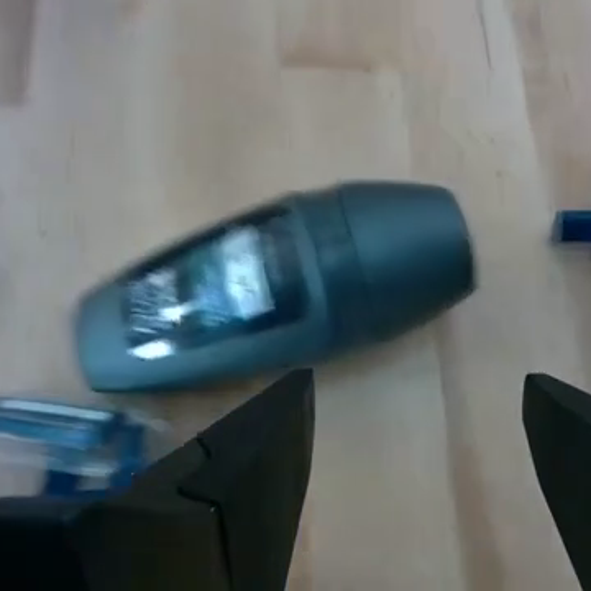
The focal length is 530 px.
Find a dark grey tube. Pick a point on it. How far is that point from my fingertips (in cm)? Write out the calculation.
Where the fingertips would meet: pixel (421, 393), depth: about 11.0 cm
Dark grey tube: pixel (279, 288), depth: about 12.7 cm
Ahead = object depth - fingertip depth = 12.7 - 11.0 = 1.7 cm
Right of the fingertips: about -3.2 cm
Down from the fingertips: about -2.2 cm
Distance = sqrt(ahead^2 + right^2 + down^2) = sqrt(1.7^2 + (-3.2)^2 + (-2.2)^2) = 4.2 cm
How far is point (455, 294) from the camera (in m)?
0.134
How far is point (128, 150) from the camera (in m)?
0.176
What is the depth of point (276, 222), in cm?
13.3
